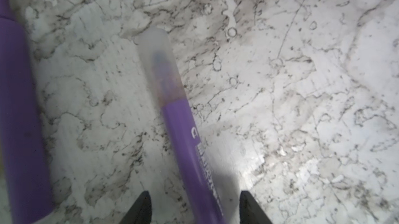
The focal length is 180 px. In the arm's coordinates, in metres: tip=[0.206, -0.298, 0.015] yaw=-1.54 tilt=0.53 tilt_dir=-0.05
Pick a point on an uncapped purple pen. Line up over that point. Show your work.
Uncapped purple pen: at (15, 113)
Going straight down, the gripper lands at: (193, 199)
Error right in the picture ≈ -0.087 m
Error up in the picture ≈ 0.043 m
Picture right, in the arm's axes = (cos(yaw), sin(yaw)) = (cos(-1.54), sin(-1.54)) = (0.031, -1.000)
Picture up, in the arm's axes = (-sin(yaw), cos(yaw)) = (1.000, 0.031)
Move = error right · picture right + error up · picture up = -0.087 · (0.031, -1.000) + 0.043 · (1.000, 0.031) = (0.040, 0.088) m
New position = tip + move = (0.206, -0.298) + (0.040, 0.088) = (0.246, -0.210) m
Distance to move = √(0.040² + 0.088²) = 0.097 m
Lined up before moving (within 0.02 m)? 0.097 ≥ 0.02, so no
